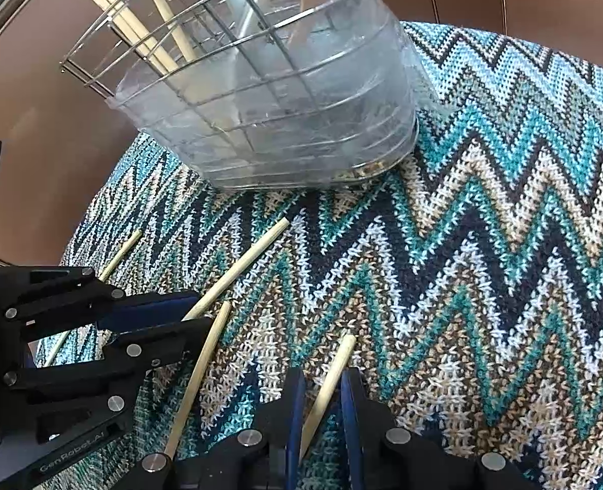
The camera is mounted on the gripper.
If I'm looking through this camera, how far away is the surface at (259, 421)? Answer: That's 8.1 centimetres.
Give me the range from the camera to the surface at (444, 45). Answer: Maybe 18.8 centimetres.
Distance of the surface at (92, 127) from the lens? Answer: That's 31.8 centimetres.
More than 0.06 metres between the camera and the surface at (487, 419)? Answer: yes
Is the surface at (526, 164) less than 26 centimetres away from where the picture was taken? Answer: yes
